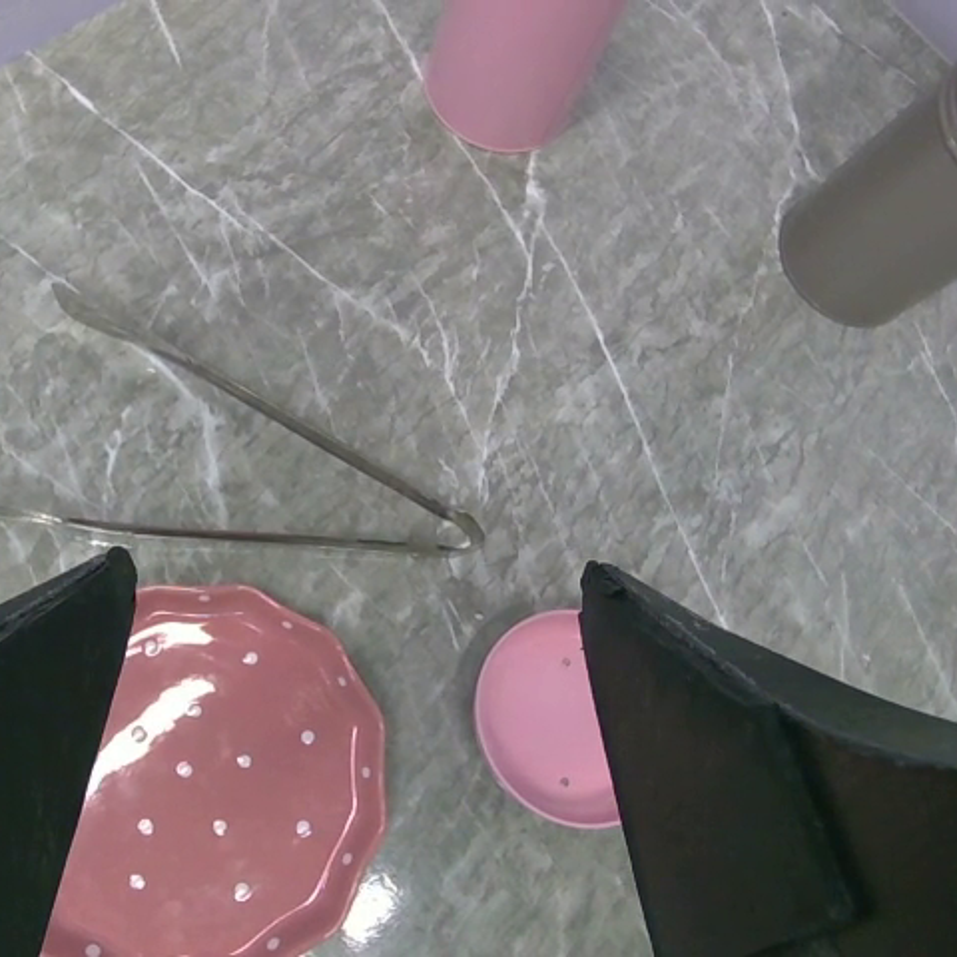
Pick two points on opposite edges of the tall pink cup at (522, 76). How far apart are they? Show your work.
Physical size ≈ 11.0 cm
Endpoints: (423, 76), (591, 76)
Apparent size = 591 − 423 = 168 px
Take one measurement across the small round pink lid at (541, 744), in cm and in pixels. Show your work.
Physical size ≈ 10.2 cm
Endpoints: (518, 622), (557, 822)
Apparent size = √((557 − 518)² + (822 − 622)²) = 204 px
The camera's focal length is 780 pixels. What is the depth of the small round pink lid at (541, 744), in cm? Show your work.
Depth = focal length × physical size / apparent size = 780 × 10.2 / 204 = 39.0 cm
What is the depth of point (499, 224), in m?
0.51
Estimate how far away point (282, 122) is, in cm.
50.3
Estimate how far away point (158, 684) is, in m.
0.40
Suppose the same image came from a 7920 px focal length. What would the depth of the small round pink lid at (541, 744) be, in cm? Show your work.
Depth = focal length × physical size / apparent size = 7920 × 10.2 / 204 = 396.0 cm
